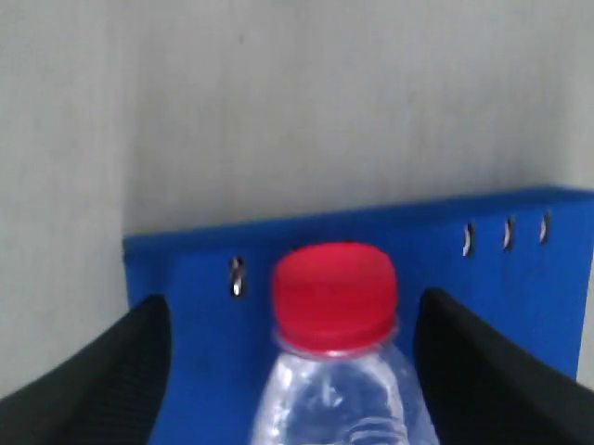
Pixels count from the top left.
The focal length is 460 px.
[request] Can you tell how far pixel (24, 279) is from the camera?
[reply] 0.135 m
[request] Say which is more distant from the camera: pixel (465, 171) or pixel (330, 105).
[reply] Pixel (465, 171)
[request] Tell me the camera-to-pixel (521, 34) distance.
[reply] 0.203 m
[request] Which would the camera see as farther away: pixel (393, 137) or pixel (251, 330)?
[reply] Pixel (393, 137)
